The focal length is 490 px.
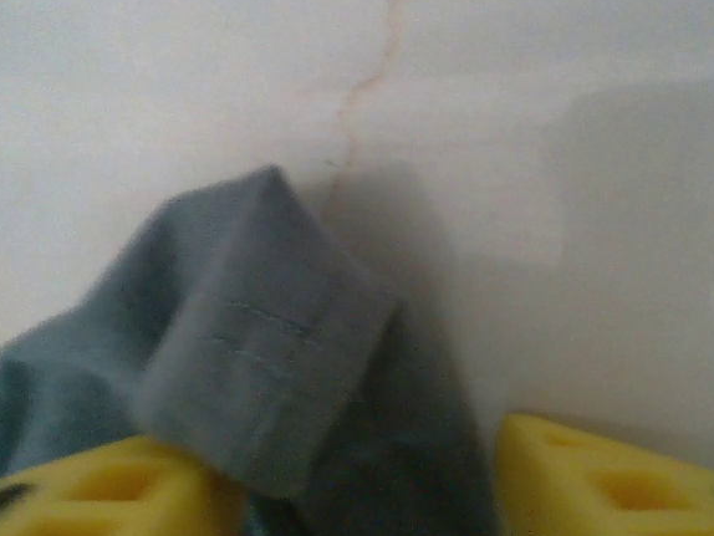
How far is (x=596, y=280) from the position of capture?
0.080 metres

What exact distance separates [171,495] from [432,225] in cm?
6.0

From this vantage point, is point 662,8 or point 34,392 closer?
point 662,8

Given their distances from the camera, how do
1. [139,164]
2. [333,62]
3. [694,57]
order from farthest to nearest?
[139,164], [333,62], [694,57]

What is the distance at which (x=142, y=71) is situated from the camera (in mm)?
117

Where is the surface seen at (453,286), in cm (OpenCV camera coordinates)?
(1.8, 0.3, 9.2)

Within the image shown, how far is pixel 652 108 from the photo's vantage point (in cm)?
7.2

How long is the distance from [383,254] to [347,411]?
0.104ft

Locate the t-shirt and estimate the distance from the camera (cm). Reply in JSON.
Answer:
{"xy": [270, 336], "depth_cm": 7.0}

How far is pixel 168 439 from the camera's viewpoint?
66mm

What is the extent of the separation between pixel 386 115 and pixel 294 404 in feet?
0.179

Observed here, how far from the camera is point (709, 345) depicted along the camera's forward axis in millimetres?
75

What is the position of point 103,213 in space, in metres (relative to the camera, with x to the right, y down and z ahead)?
(-0.069, -0.015, 0.133)

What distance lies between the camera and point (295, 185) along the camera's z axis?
0.103 metres

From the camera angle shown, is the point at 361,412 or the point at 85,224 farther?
the point at 85,224

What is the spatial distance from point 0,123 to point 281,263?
0.417 feet

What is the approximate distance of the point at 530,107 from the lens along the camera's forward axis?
8.0 cm

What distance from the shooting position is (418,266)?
9.4 centimetres
